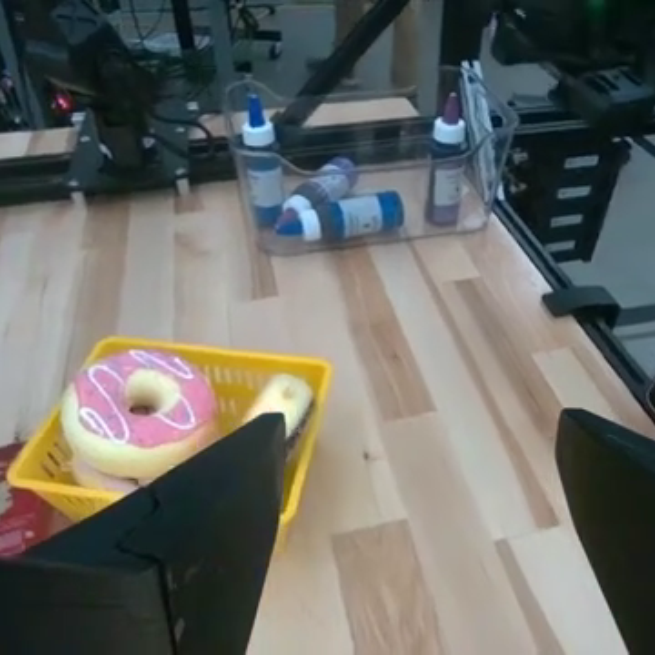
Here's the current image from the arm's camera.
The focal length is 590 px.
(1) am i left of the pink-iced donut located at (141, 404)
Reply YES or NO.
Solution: NO
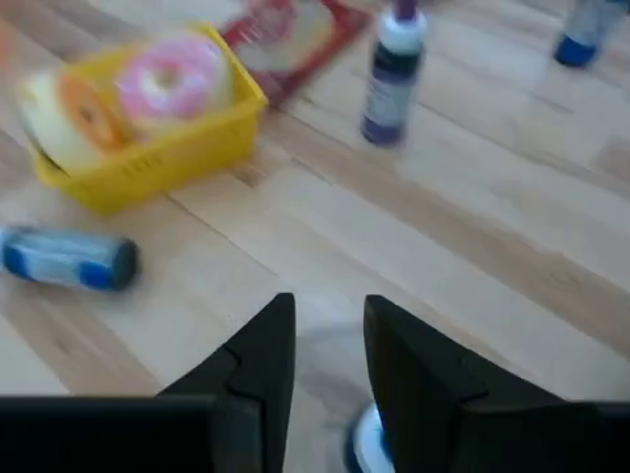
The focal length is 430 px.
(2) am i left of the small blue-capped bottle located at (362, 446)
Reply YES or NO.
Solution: YES
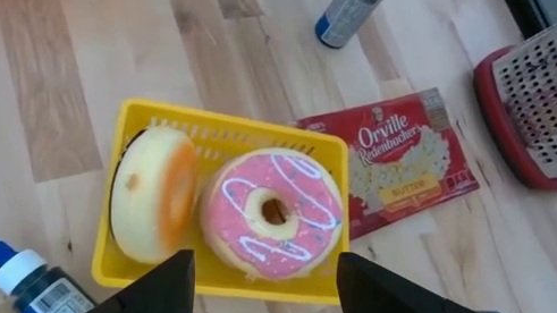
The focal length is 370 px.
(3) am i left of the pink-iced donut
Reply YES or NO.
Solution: YES
